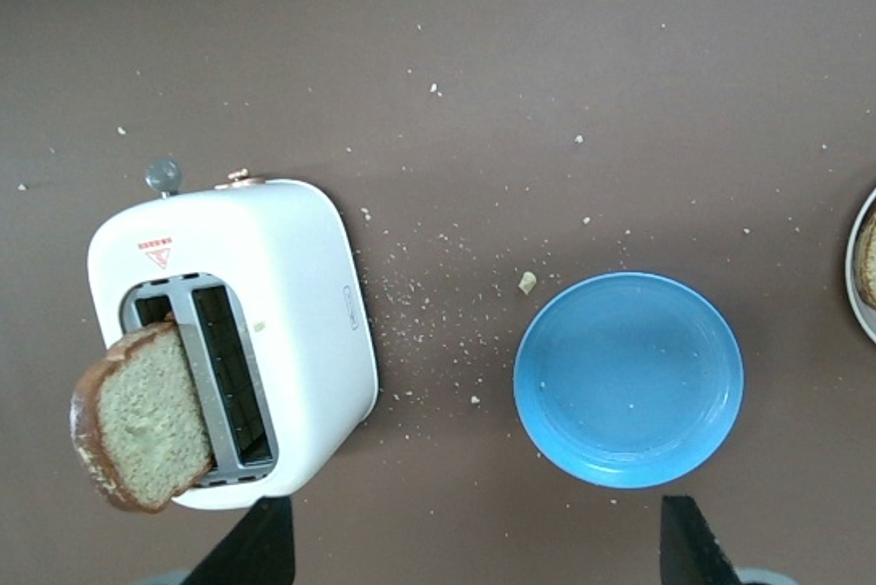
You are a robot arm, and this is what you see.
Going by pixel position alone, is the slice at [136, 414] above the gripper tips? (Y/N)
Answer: Y.
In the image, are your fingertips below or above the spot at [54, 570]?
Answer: The fingertips appear above the spot at [54, 570] in the image.
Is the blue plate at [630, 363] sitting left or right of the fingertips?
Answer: Going by the photo, right.
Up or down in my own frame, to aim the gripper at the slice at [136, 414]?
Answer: You'd move down.
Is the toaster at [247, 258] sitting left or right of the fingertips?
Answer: Going by the photo, left.
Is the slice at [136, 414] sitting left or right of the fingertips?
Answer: Going by the photo, left.
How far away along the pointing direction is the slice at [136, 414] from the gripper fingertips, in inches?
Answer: 8.4 inches from the fingertips.
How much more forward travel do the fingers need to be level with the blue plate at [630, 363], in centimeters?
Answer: I'd say 38.9 centimeters.
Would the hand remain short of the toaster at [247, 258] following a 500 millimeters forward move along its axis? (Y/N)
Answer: N
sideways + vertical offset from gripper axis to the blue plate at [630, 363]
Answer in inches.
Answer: Shift 4.3 inches right and 2.1 inches down.
